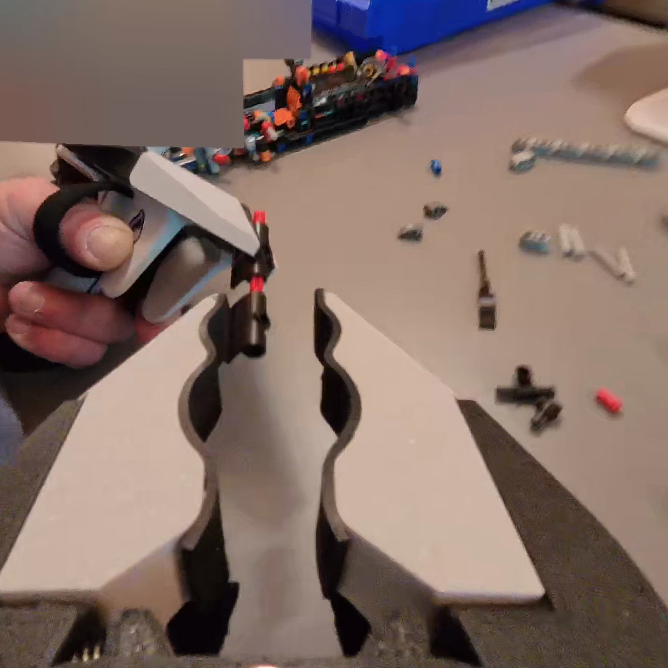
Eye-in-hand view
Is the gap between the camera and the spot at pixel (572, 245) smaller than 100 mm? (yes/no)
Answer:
No.
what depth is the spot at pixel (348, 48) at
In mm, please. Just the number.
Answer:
560
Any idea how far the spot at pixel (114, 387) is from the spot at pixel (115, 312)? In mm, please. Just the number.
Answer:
163
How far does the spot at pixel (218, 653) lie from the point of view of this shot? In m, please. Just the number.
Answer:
0.175
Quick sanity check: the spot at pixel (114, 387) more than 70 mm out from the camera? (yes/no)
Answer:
Yes.
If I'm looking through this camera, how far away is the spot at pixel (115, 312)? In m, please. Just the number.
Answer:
0.239
